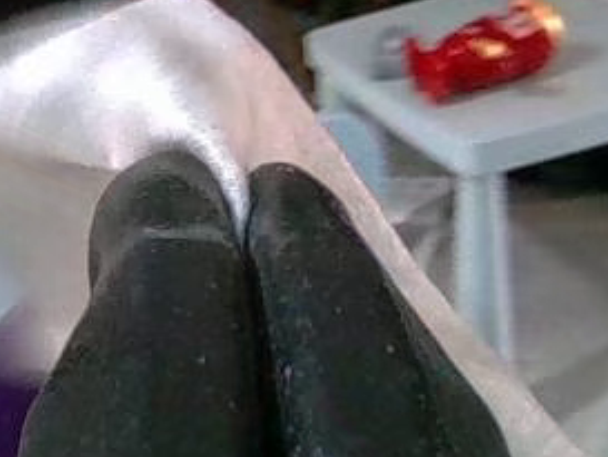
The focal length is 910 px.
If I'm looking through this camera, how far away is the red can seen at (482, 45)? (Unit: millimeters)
1081 mm

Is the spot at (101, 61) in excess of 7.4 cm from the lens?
yep

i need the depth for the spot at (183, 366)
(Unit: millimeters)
62 mm

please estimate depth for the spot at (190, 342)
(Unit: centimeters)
6.4 cm

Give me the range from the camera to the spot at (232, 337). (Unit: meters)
0.066 m

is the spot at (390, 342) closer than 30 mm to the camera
nope

